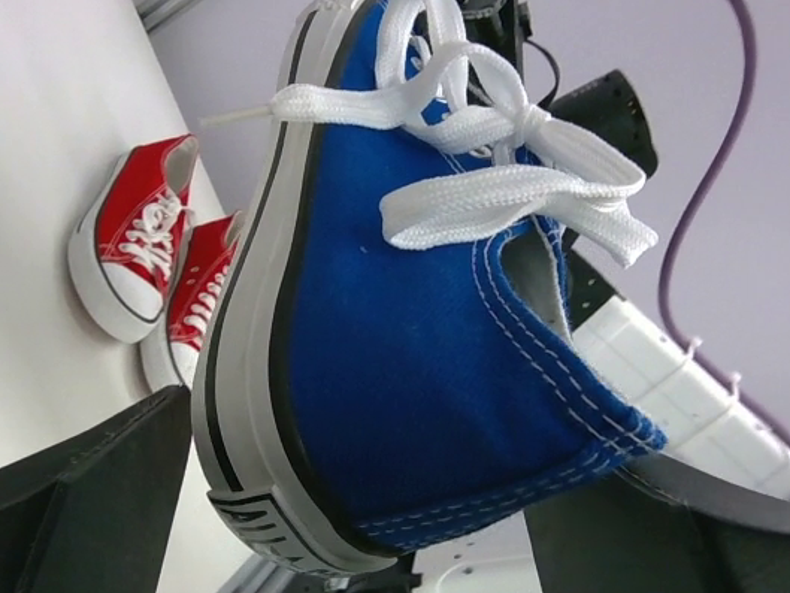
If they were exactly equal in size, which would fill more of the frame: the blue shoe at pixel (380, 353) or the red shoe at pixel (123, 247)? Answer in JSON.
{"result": "the blue shoe"}
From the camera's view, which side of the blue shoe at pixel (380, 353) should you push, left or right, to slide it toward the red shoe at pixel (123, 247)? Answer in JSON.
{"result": "right"}
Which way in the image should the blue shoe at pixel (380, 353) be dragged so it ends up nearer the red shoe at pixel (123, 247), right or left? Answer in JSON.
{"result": "left"}
